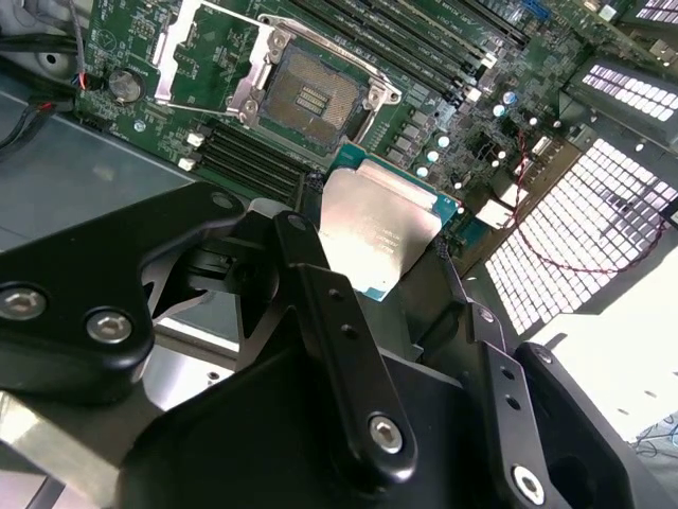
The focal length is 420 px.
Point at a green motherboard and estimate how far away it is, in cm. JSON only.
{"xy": [248, 92], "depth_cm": 27.4}
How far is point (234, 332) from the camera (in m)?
0.211
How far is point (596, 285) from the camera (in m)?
0.216
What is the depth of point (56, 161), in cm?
25.4
